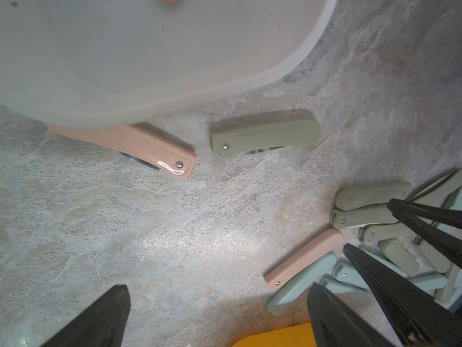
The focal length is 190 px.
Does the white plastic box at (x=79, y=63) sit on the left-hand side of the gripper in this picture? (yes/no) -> yes
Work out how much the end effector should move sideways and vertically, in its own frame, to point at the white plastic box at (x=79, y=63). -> left 8.3 centimetres, up 9.5 centimetres
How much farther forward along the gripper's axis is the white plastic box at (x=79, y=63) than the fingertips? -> 7.1 centimetres
